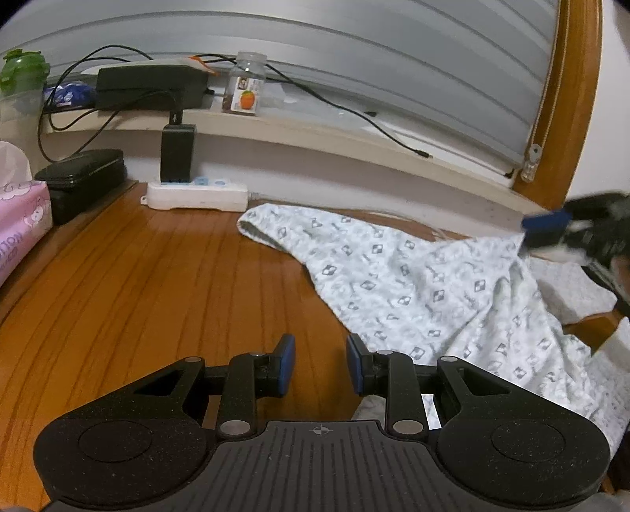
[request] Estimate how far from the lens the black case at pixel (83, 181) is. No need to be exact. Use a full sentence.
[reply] The camera is separated from the black case at pixel (83, 181) by 9 inches.
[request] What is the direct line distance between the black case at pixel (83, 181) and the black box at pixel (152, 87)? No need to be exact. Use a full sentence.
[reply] The 3D distance between the black case at pixel (83, 181) and the black box at pixel (152, 87) comes to 5 inches.
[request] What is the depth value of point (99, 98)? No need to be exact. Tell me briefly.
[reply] Point (99, 98) appears at a camera distance of 10 inches.
